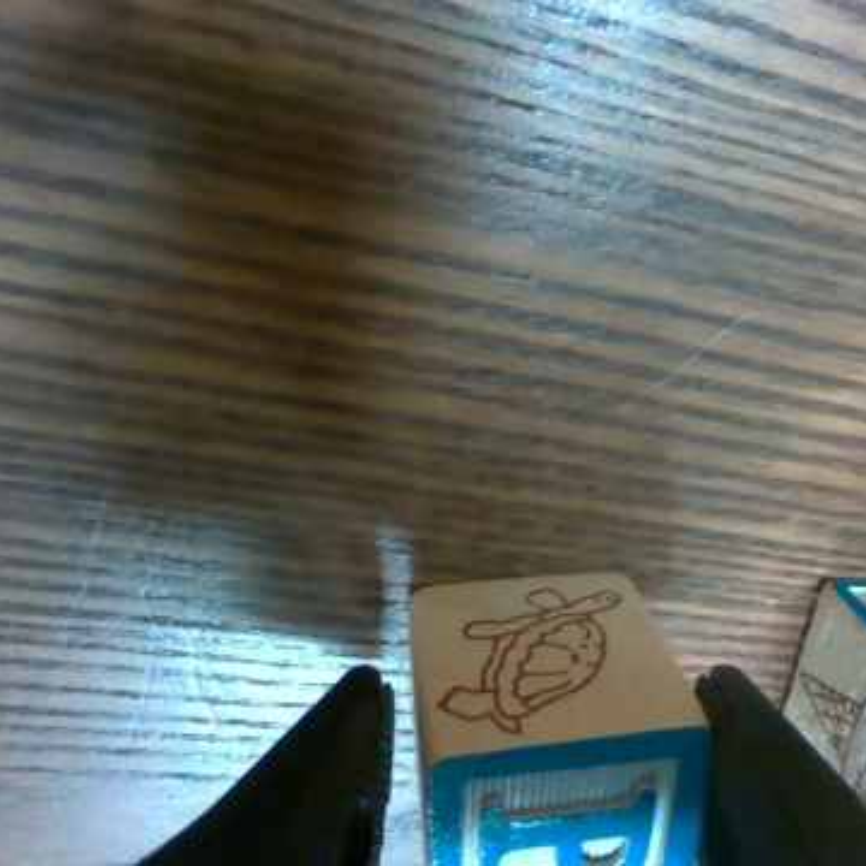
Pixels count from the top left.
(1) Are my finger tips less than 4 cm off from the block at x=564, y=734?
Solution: Yes
